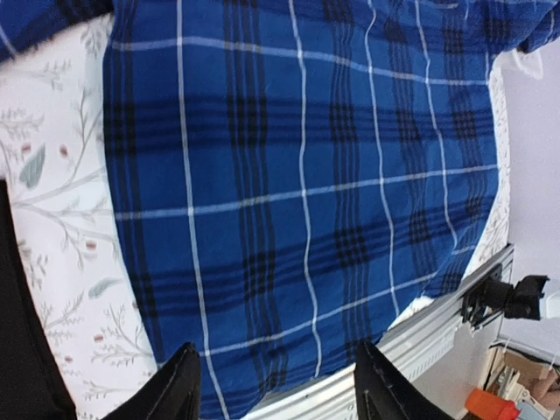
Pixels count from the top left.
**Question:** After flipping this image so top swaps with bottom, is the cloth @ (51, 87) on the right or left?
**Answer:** Left.

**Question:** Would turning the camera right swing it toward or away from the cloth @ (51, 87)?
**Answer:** Away from.

